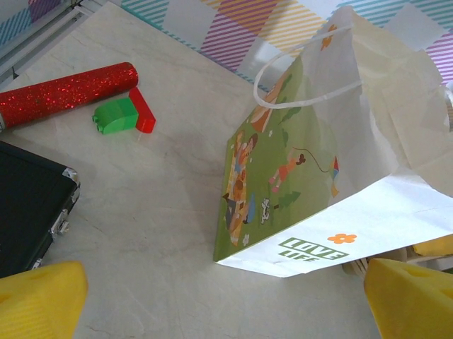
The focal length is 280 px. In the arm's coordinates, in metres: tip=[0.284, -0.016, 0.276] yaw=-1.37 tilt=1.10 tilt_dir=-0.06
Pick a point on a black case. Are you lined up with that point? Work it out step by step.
Black case: at (28, 205)
Where the gripper would land if lowered straight down: (114, 327)
Offset right in the image: about -0.101 m
Offset up in the image: about 0.089 m
Image right, in the arm's axes = (cos(yaw), sin(yaw)) = (cos(-1.37), sin(-1.37)) = (0.199, -0.980)
Image up, in the arm's axes = (-sin(yaw), cos(yaw)) = (0.980, 0.199)
Move = offset right * image right + offset up * image up = -0.101 * (0.199, -0.980) + 0.089 * (0.980, 0.199) = (0.067, 0.117) m
Target = tip + move = (0.284, -0.016) + (0.067, 0.117) = (0.351, 0.101) m
Length of the move = sqrt(0.067^2 + 0.117^2) = 0.135 m
Lined up (within 0.02 m)? 0.135 >= 0.02, so no
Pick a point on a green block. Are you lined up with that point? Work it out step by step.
Green block: at (117, 115)
Where the gripper would land if lowered straight down: (114, 327)
Offset right in the image: about -0.051 m
Offset up in the image: about 0.247 m
Image right, in the arm's axes = (cos(yaw), sin(yaw)) = (cos(-1.37), sin(-1.37)) = (0.199, -0.980)
Image up, in the arm's axes = (-sin(yaw), cos(yaw)) = (0.980, 0.199)
Move = offset right * image right + offset up * image up = -0.051 * (0.199, -0.980) + 0.247 * (0.980, 0.199) = (0.232, 0.099) m
Target = tip + move = (0.284, -0.016) + (0.232, 0.099) = (0.516, 0.083) m
Length of the move = sqrt(0.232^2 + 0.099^2) = 0.252 m
Lined up (within 0.02 m)? 0.252 >= 0.02, so no
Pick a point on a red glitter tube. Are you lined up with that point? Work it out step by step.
Red glitter tube: at (67, 92)
Where the gripper would land if lowered straight down: (114, 327)
Offset right in the image: about -0.114 m
Offset up in the image: about 0.255 m
Image right, in the arm's axes = (cos(yaw), sin(yaw)) = (cos(-1.37), sin(-1.37)) = (0.199, -0.980)
Image up, in the arm's axes = (-sin(yaw), cos(yaw)) = (0.980, 0.199)
Move = offset right * image right + offset up * image up = -0.114 * (0.199, -0.980) + 0.255 * (0.980, 0.199) = (0.227, 0.162) m
Target = tip + move = (0.284, -0.016) + (0.227, 0.162) = (0.511, 0.146) m
Length of the move = sqrt(0.227^2 + 0.162^2) = 0.279 m
Lined up (within 0.02 m)? 0.279 >= 0.02, so no
